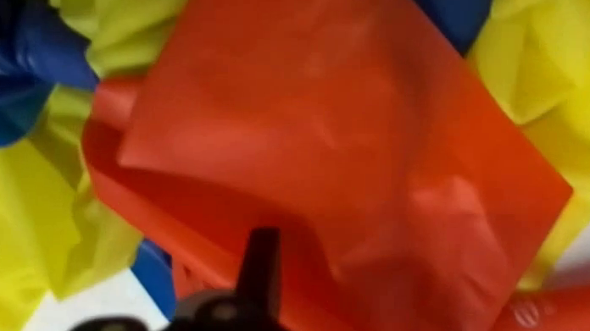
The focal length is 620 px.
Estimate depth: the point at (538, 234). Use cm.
19.6 centimeters.
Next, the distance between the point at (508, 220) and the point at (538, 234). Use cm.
1.2 centimeters.
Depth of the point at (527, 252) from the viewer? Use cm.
19.6 centimeters.
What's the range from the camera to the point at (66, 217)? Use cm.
23.5 centimeters.
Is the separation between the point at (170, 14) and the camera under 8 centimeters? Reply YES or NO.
NO.
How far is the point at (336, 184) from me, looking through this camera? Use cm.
17.9 centimeters.
